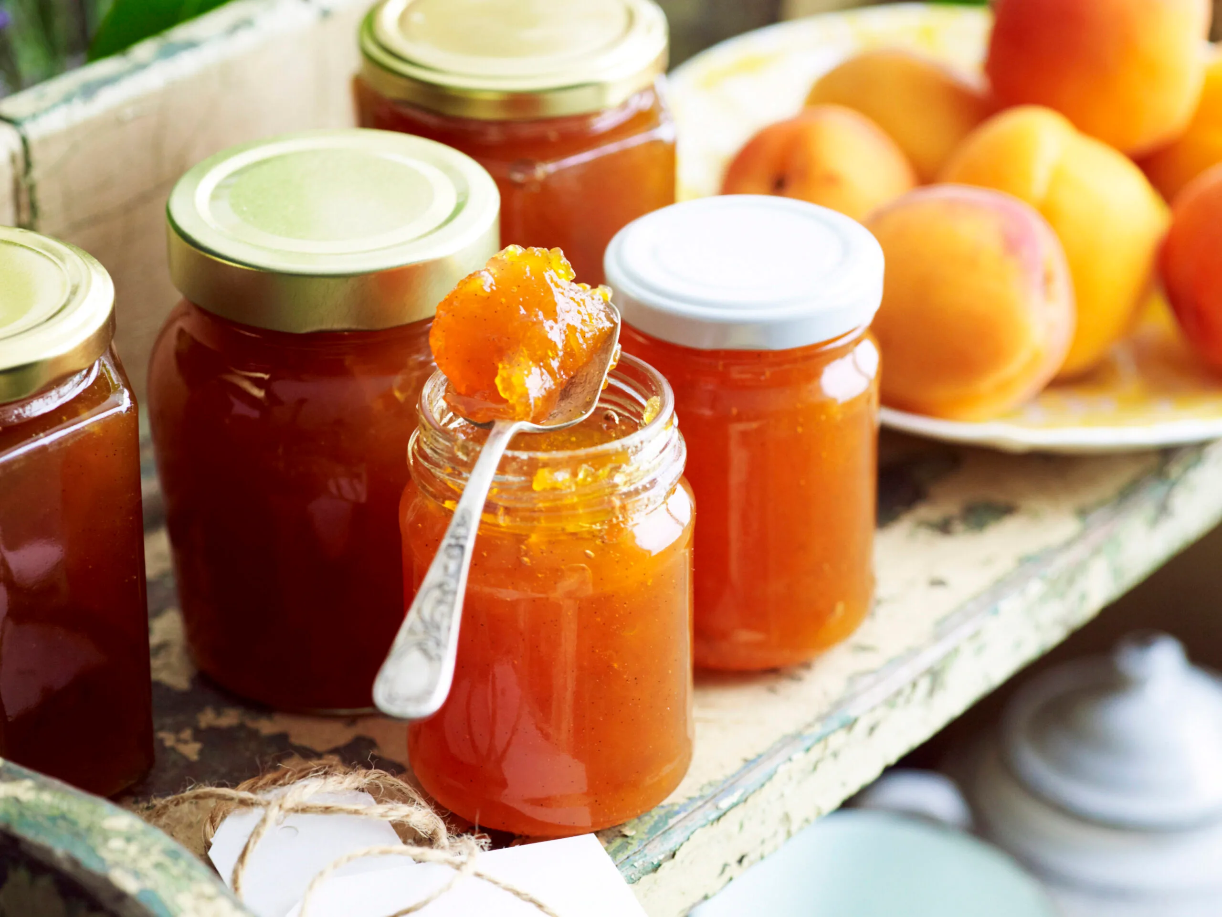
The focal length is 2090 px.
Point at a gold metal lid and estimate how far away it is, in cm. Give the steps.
Pixel: (330, 229)
Opposite edges: (171, 243), (499, 216)
Size in pixels = √((499 - 171)² + (243 - 216)²) = 329 px
Real size ≈ 7.1 cm
Depth = focal length × real size / size in pixels = 2090 × 7.1 / 329 = 45.1 cm
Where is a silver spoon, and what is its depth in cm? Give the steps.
Pixel: (451, 563)
Opposite edges: (385, 713), (612, 306)
Size in pixels = √((612 - 385)² + (713 - 306)²) = 466 px
Real size ≈ 8.6 cm
Depth = focal length × real size / size in pixels = 2090 × 8.6 / 466 = 38.6 cm
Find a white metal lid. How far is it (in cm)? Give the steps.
Pixel: (745, 273)
Opposite edges: (606, 270), (880, 275)
Size in pixels = √((880 - 606)² + (275 - 270)²) = 274 px
Real size ≈ 6.2 cm
Depth = focal length × real size / size in pixels = 2090 × 6.2 / 274 = 47.3 cm
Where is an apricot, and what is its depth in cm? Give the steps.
Pixel: (1077, 213)
Opposite edges: (1011, 110), (1133, 313)
Size in pixels = √((1133 - 1011)² + (313 - 110)²) = 237 px
Real size ≈ 6.8 cm
Depth = focal length × real size / size in pixels = 2090 × 6.8 / 237 = 60.0 cm
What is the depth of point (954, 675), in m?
0.539
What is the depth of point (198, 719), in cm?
50.3
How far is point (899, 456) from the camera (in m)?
0.619
